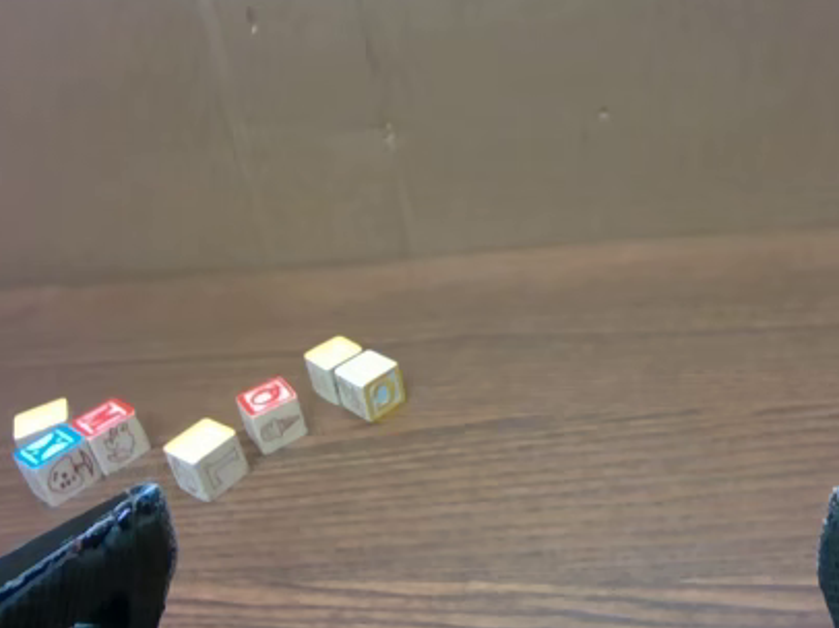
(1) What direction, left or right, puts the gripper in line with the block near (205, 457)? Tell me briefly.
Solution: In this image, the block near (205, 457) sits on the gripper's left.
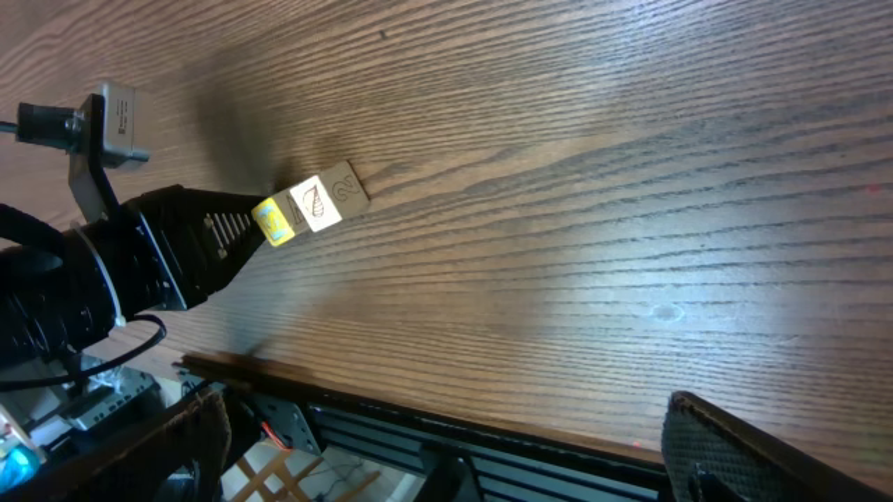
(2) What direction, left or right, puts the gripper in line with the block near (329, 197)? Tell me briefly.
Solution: In this image, the block near (329, 197) sits on the gripper's left.
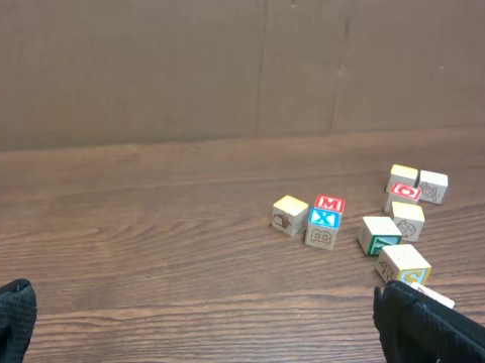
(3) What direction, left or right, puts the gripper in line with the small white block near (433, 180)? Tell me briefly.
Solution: In this image, the small white block near (433, 180) sits on the gripper's right.
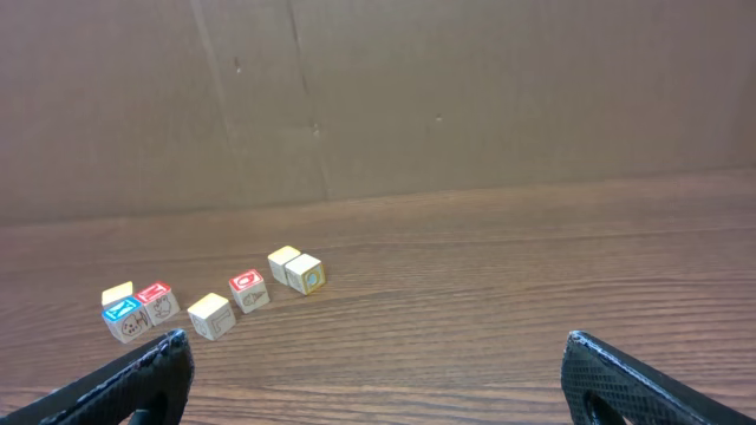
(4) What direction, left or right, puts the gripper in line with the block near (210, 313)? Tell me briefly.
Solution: In this image, the block near (210, 313) sits on the gripper's left.
